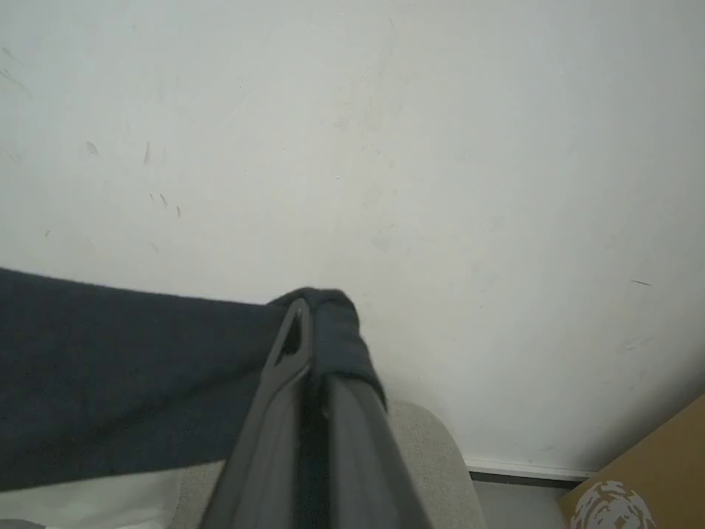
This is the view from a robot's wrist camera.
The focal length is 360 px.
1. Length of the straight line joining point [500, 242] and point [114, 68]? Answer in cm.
48.5 centimeters
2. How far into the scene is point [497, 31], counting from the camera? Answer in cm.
35.1 centimeters
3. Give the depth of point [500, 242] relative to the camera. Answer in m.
0.486 meters
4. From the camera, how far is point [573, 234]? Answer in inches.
19.1 inches
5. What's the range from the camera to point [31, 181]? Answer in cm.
39.7 centimeters
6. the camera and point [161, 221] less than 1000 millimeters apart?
yes
